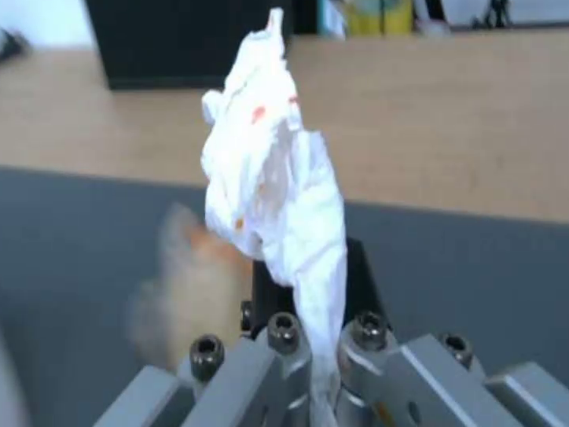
distance camera to the crumpled white tissue near (274, 161) - 10.8 cm
the spot at pixel (539, 15) observed depth - 250.3 cm
range the spot at pixel (336, 59) to the crumpled white tissue near (274, 161) - 37.1 cm
proximity winner the spot at pixel (327, 353) vs the spot at pixel (90, 132) - the spot at pixel (327, 353)
Euclidean the spot at pixel (90, 132)–the spot at pixel (327, 353) - 36.8 cm
